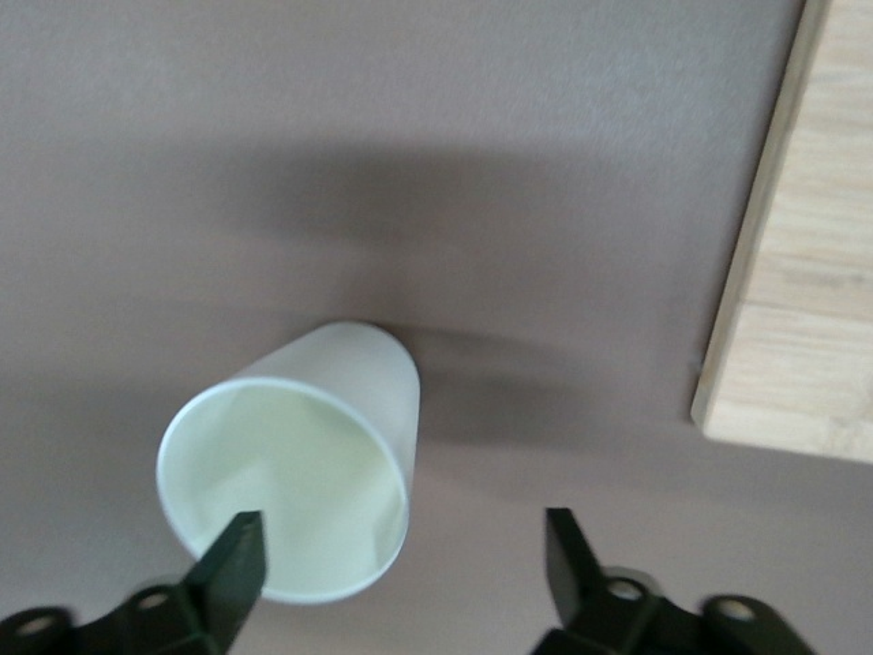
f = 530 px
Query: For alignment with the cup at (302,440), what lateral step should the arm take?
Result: 1.8 inches left
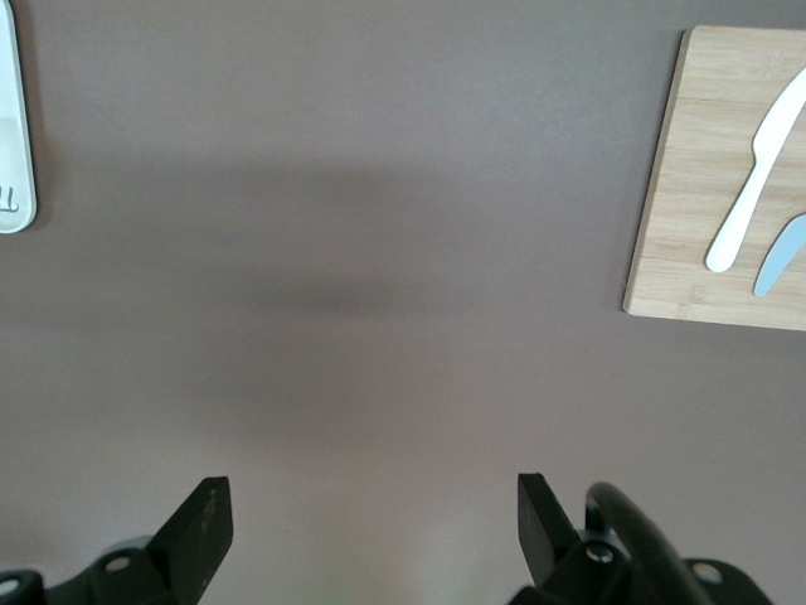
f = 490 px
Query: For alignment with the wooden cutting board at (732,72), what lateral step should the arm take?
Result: 10.7 inches right
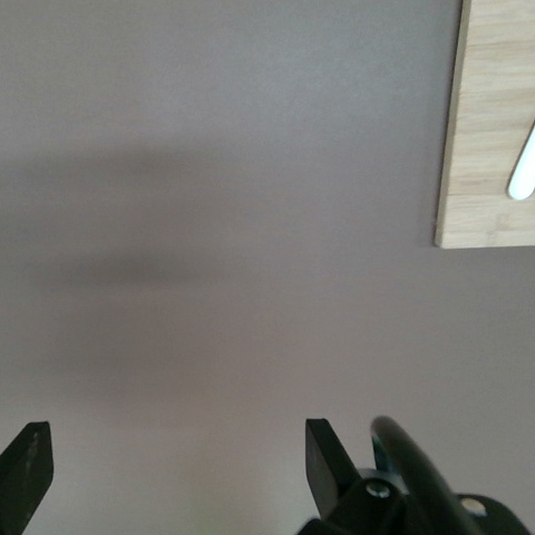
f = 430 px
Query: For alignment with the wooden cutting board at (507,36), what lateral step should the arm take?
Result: 10.8 inches right
